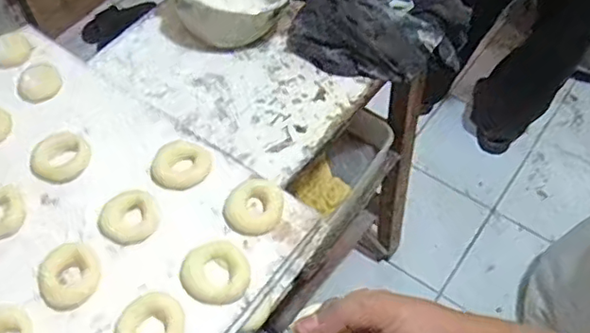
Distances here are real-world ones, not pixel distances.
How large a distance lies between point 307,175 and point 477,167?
3.061ft

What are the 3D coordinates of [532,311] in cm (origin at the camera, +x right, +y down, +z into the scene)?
(57.6, 35.1, 143.8)

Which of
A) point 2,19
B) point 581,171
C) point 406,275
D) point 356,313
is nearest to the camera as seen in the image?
point 356,313

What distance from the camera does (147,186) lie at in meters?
0.746

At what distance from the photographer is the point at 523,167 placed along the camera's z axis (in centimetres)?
181.1

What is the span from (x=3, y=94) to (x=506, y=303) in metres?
1.297

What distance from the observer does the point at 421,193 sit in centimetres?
169.9

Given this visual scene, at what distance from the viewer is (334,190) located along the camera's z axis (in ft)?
3.322

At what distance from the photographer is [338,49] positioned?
35.70 inches

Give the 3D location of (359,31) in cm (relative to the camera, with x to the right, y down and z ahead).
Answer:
(9.9, -20.5, 90.6)

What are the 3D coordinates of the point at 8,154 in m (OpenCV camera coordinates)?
(-0.384, -0.016, 0.798)

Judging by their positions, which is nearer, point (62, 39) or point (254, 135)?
point (254, 135)

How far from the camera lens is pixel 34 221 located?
0.724m

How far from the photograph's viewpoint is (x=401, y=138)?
1139 mm

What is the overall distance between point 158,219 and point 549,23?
139.4cm

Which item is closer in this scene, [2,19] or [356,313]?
[356,313]

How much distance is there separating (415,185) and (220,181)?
41.97 inches

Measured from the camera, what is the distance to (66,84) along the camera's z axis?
0.850 meters

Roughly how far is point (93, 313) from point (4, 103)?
0.364 m

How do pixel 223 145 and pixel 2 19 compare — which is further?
pixel 2 19

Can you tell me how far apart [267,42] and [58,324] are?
54.0cm

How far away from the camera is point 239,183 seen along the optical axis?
74.2 centimetres

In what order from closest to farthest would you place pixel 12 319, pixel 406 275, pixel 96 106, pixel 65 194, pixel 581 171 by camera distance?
pixel 12 319, pixel 65 194, pixel 96 106, pixel 406 275, pixel 581 171
